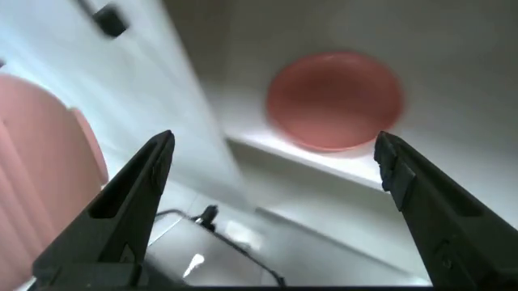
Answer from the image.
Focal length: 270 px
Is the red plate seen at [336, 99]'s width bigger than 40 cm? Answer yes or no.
no
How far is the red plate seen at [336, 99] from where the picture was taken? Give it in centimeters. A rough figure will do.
35 cm
